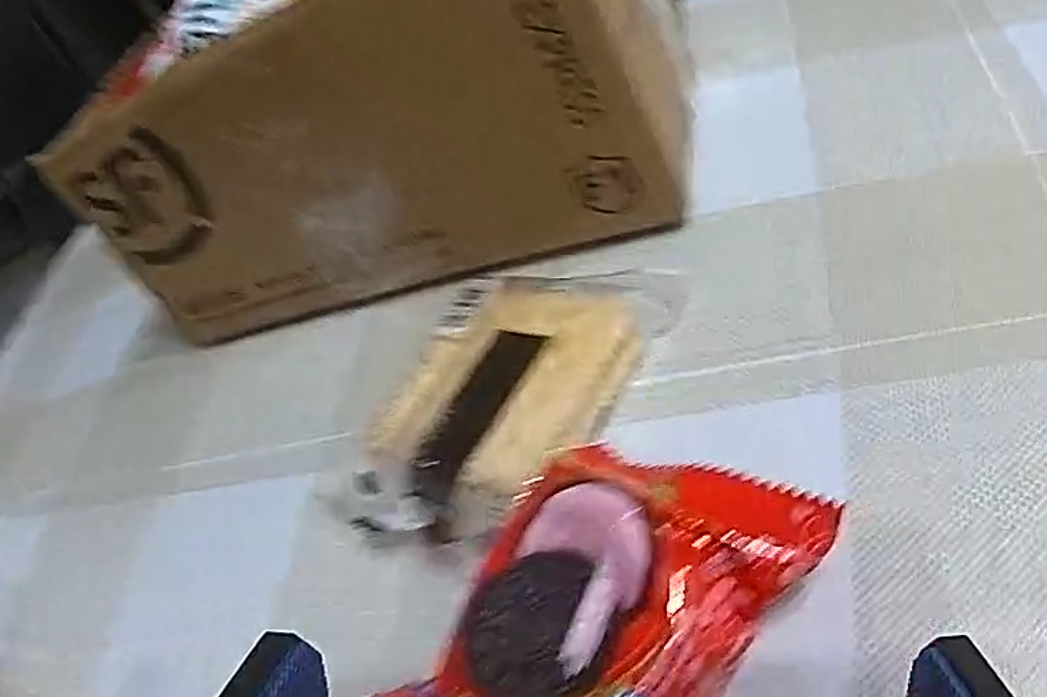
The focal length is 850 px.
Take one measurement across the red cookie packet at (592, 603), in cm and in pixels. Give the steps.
Physical span ≈ 5.7 cm
Opposite edges: (495, 540), (726, 691)
Span in pixels = √((726 − 495)² + (691 − 540)²) = 276 px
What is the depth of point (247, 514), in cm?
25.8
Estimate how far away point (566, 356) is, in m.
0.23
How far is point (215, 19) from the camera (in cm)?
25.4
